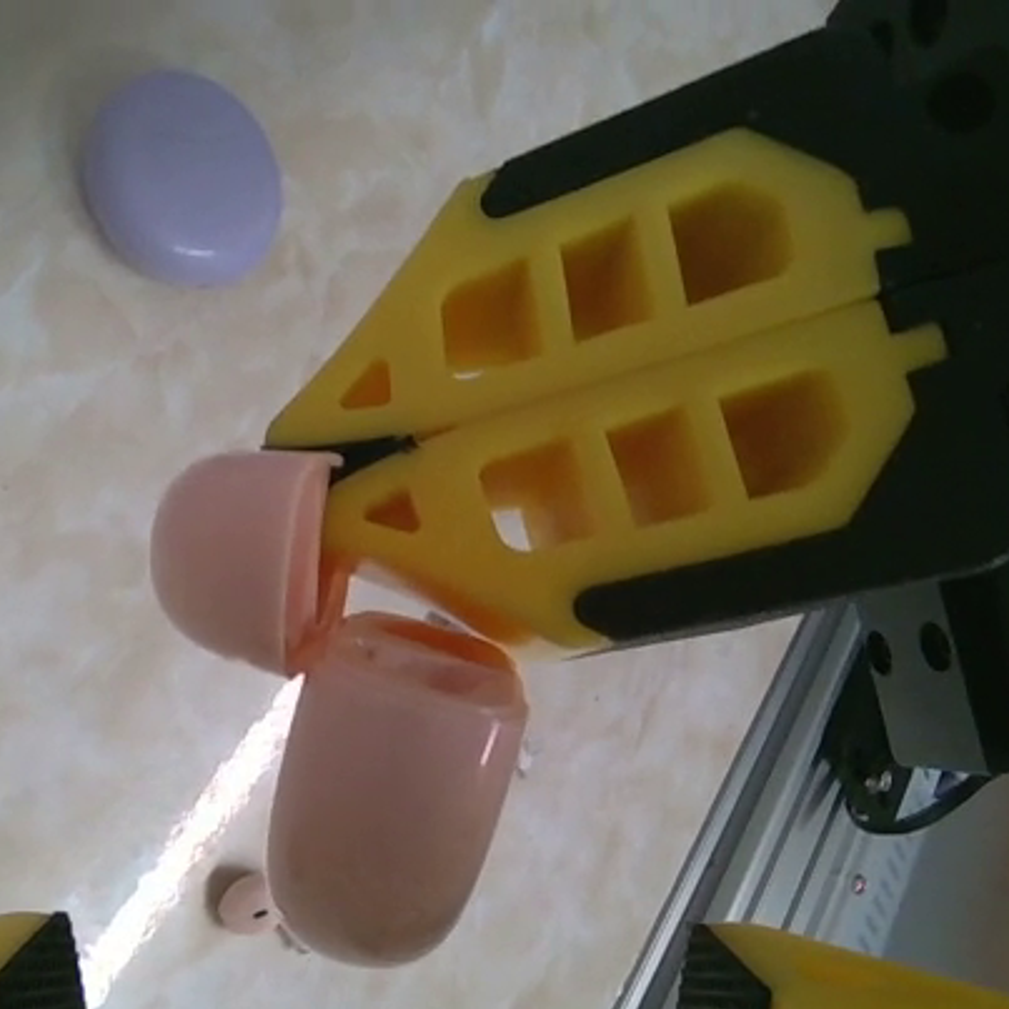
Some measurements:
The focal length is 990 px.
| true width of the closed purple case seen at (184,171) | 0.048 meters |
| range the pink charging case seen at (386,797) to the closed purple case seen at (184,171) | 0.193 meters |
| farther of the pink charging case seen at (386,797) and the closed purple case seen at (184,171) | the closed purple case |
